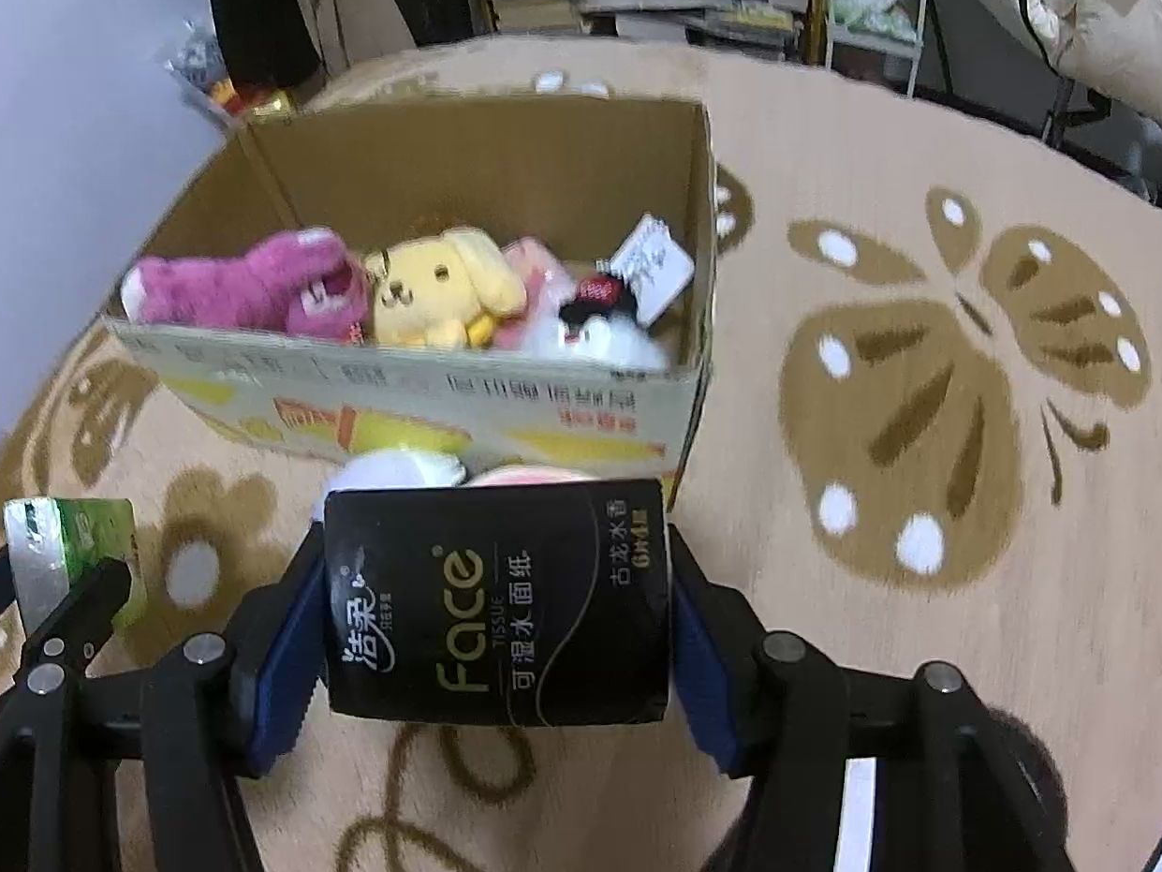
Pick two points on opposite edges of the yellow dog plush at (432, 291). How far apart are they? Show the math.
Real size ≈ 7.2 cm
Edges: (372, 299), (522, 280)
Size in pixels = sqrt((522 - 372)^2 + (299 - 280)^2) = 151 px
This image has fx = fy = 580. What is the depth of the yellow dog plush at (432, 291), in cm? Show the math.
Depth = focal length * real size / size in pixels = 580 * 7.2 / 151 = 27.7 cm
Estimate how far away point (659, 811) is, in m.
0.164
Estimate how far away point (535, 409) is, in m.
0.176
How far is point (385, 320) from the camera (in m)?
0.270
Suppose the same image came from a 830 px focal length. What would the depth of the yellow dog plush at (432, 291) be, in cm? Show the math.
Depth = focal length * real size / size in pixels = 830 * 7.2 / 151 = 39.6 cm
